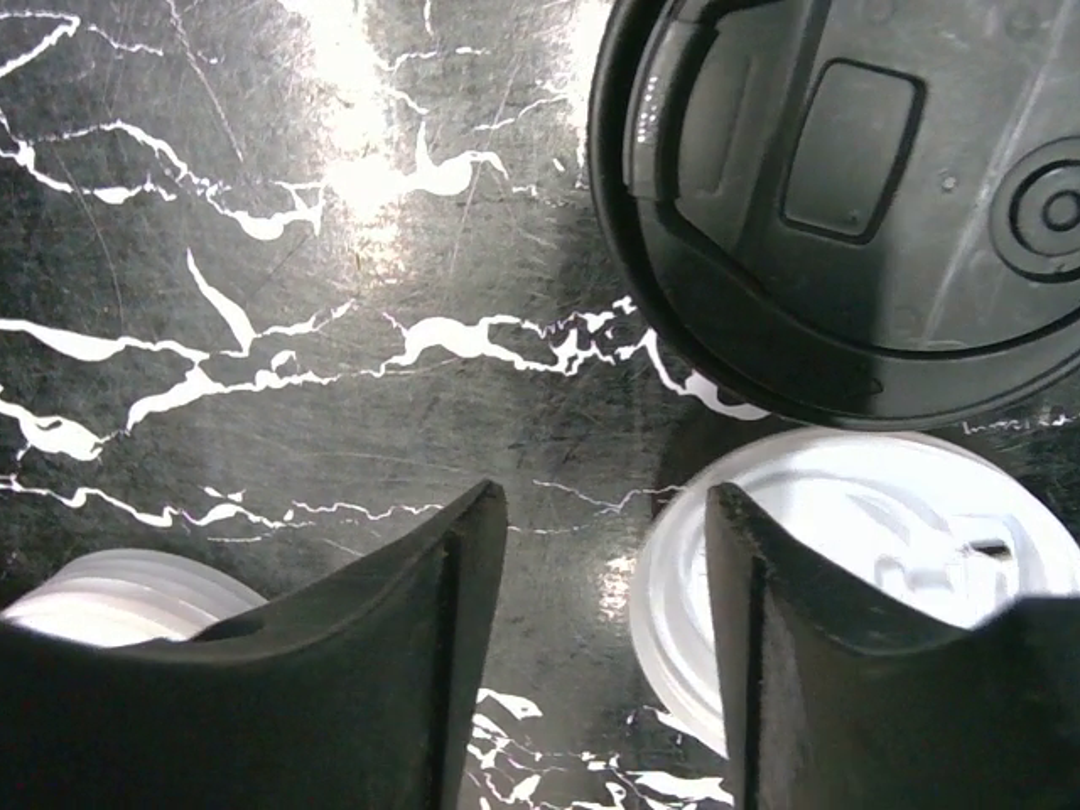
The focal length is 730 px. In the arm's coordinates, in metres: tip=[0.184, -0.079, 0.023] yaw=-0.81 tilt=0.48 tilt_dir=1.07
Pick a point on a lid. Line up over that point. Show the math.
Lid: pixel (898, 172)
Spot straight below the gripper: (613, 463)
Offset right in the picture ≈ 0.045 m
Offset up in the picture ≈ 0.066 m
Picture right, in the arm's axes = (cos(yaw), sin(yaw)) = (cos(-0.81), sin(-0.81)) = (0.689, -0.724)
Picture up, in the arm's axes = (-sin(yaw), cos(yaw)) = (0.724, 0.689)
Move = offset right * picture right + offset up * picture up = 0.045 * (0.689, -0.724) + 0.066 * (0.724, 0.689) = (0.079, 0.013) m
New position = tip + move = (0.184, -0.079) + (0.079, 0.013) = (0.263, -0.066) m
Distance to move = sqrt(0.079^2 + 0.013^2) = 0.080 m
Lined up before moving (within 0.02 m)? 0.080 >= 0.02, so no
